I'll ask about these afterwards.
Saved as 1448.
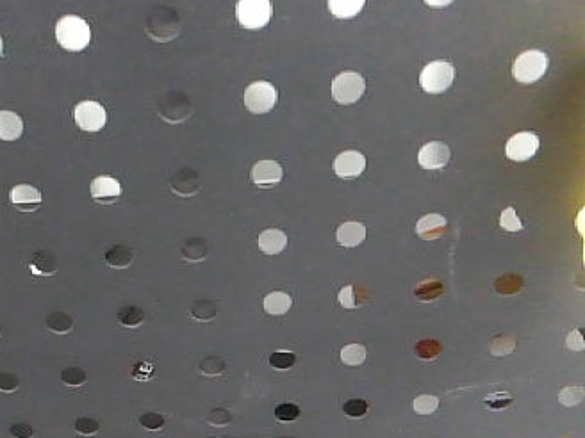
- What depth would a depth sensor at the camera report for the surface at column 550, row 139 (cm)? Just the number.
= 17.0
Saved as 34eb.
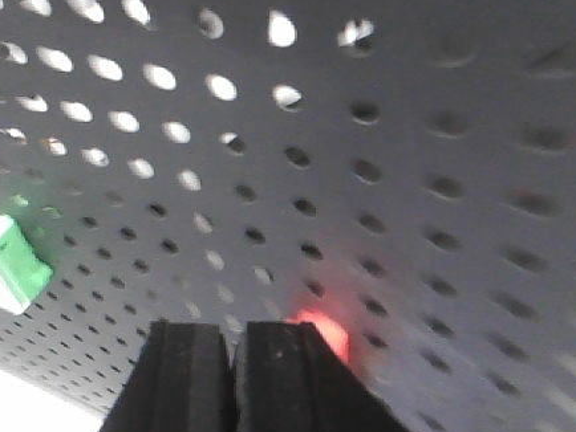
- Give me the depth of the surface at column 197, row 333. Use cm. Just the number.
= 10.0
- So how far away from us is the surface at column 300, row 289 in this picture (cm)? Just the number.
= 19.0
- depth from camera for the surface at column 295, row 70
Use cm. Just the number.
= 13.9
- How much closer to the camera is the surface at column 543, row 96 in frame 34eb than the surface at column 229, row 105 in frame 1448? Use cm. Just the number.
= 4.1
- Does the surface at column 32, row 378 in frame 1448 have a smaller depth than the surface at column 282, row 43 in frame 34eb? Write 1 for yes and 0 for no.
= 0
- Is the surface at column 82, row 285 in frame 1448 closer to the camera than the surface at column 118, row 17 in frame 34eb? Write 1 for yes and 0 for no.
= 0
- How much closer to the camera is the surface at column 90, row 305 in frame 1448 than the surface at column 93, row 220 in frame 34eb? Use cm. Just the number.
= 3.8
